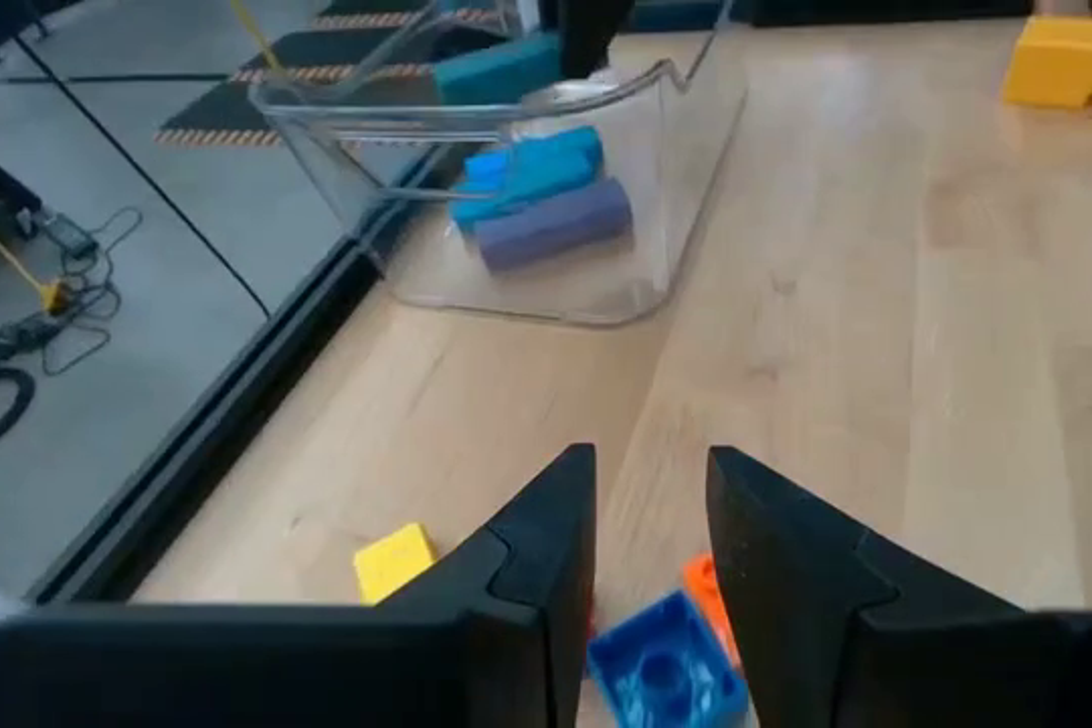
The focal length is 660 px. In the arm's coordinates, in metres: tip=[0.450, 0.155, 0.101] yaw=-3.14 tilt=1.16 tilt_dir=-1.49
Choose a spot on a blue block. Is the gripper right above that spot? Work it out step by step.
Blue block: pixel (652, 652)
Going straight down, the gripper lands at: (689, 677)
Gap right in the image ≈ -0.009 m
Gap up in the image ≈ 0.007 m
Image right, in the arm's axes = (cos(yaw), sin(yaw)) = (cos(-3.14), sin(-3.14)) = (-1.000, -0.002)
Image up, in the arm's axes = (-sin(yaw), cos(yaw)) = (0.002, -1.000)
Move = gap right · image right + gap up · image up = -0.009 · (-1.000, -0.002) + 0.007 · (0.002, -1.000) = (0.009, -0.007) m
Goal = tip + move = (0.450, 0.155) + (0.009, -0.007) = (0.459, 0.148) m
Distance to move = √(0.009² + (-0.007)²) = 0.011 m
Lined up (within 0.02 m)? 0.011 < 0.02, so yes
